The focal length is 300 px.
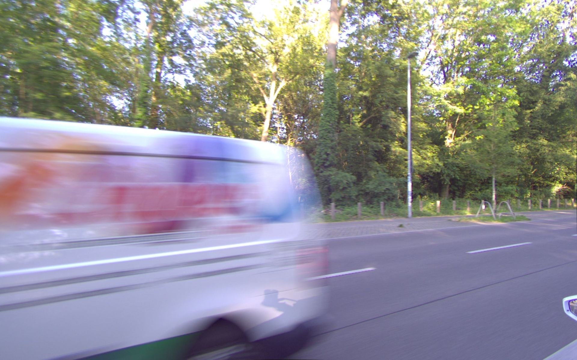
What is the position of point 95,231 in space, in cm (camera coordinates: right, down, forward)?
(-176, 42, 266)

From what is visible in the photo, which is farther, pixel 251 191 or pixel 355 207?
pixel 355 207

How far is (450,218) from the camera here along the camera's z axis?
49.6ft

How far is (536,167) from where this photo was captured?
1052 inches

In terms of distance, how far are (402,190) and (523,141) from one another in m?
13.1

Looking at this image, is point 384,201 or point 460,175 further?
point 460,175

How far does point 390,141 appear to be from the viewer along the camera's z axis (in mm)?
20677

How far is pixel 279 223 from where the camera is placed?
79.8 inches

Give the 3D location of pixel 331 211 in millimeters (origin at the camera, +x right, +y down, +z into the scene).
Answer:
(317, 221, 2285)

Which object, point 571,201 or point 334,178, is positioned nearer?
point 334,178

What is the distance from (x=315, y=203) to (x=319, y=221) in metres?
0.13

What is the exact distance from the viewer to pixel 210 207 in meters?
1.81

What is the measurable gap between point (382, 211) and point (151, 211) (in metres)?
1.84

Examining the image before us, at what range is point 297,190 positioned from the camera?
218 centimetres

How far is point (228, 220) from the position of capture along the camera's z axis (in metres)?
1.86

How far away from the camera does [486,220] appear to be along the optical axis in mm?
14103

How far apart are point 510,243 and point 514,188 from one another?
25.7 metres

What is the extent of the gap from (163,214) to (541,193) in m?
34.2

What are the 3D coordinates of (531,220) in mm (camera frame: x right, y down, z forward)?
(11495, 1764, 14149)

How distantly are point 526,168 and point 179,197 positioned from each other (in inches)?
1349

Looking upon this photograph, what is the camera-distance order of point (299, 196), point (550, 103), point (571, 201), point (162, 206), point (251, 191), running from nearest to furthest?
point (162, 206), point (251, 191), point (299, 196), point (550, 103), point (571, 201)

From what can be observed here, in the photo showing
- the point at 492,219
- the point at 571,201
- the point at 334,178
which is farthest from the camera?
the point at 571,201

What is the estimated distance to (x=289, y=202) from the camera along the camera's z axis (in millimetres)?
2114
